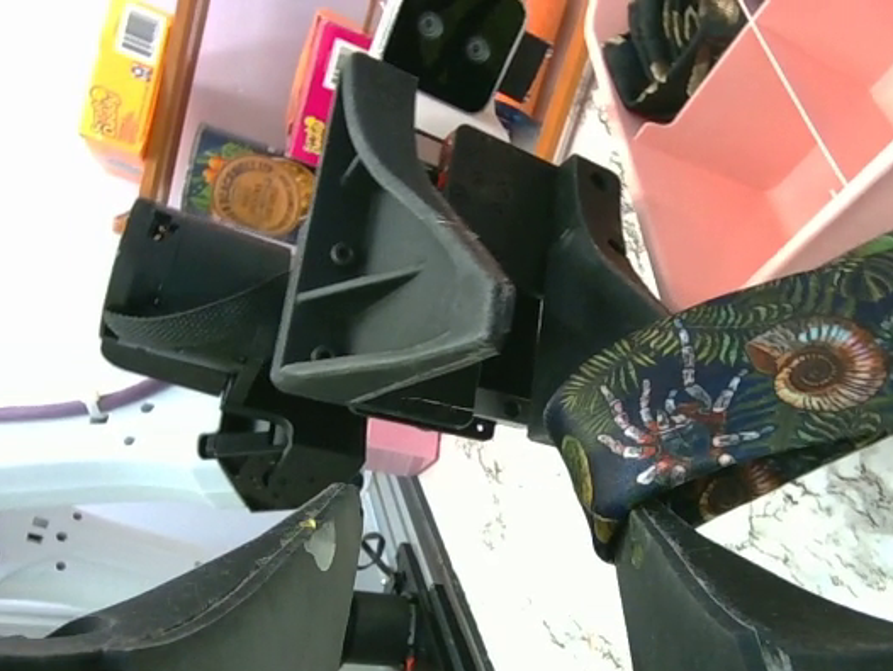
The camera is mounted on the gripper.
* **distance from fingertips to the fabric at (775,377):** 2.6 inches
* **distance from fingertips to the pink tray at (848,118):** 7.5 inches
